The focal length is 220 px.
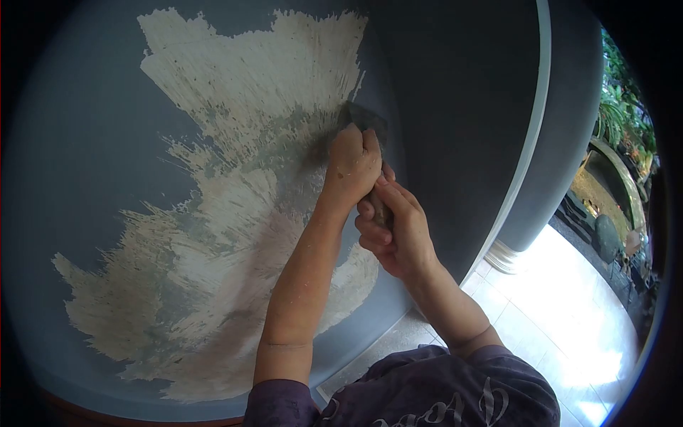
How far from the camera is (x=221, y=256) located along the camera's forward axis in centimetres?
26.0

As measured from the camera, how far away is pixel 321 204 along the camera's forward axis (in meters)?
0.225

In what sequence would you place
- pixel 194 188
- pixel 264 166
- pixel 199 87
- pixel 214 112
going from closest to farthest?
pixel 199 87
pixel 214 112
pixel 194 188
pixel 264 166

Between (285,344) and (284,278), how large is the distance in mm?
92

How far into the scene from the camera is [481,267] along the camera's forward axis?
144.6 centimetres

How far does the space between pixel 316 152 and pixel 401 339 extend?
1574 mm

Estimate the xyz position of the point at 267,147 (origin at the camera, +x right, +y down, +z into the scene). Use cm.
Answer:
(-7.1, -8.4, 22.2)

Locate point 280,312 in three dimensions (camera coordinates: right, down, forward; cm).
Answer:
(-6.4, 10.9, 24.8)

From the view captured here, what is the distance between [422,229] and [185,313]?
0.349 meters

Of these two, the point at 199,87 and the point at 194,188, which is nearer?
the point at 199,87

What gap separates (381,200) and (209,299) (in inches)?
11.10

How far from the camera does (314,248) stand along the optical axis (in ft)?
0.757

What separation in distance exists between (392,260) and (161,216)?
10.08 inches

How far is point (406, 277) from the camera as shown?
223 millimetres

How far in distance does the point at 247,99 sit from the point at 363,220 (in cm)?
17.1

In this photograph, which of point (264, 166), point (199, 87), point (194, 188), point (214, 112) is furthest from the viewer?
point (264, 166)

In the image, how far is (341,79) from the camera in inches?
8.76

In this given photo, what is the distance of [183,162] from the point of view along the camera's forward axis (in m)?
0.170

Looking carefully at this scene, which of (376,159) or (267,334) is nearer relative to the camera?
(376,159)

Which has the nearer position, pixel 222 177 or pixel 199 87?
pixel 199 87

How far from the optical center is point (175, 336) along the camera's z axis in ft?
0.888

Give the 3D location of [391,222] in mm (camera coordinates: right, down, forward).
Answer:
(60, -2, 220)

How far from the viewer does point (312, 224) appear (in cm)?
23.2
